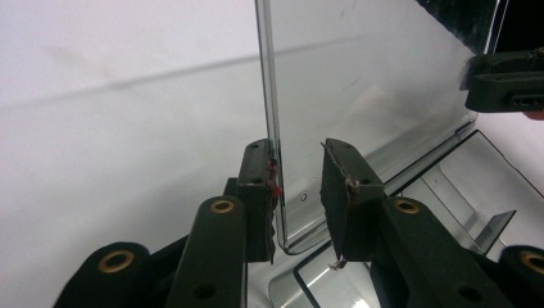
Q: Guess how far pixel (213,230) is from the lens. [m]
A: 0.063
Q: Pixel (0,150) — depth (m)?
A: 0.133
Q: How far into the scene is pixel (344,252), counting from the camera (m)?
A: 0.080
Q: Measured from the camera, is pixel (330,289) farther than pixel (203,286)? Yes or no?
A: yes
Q: What's the range from the camera to pixel (391,207) (m)?
A: 0.071
Q: What depth would a depth sensor at the camera report for pixel (94,212) (m)?
A: 0.133
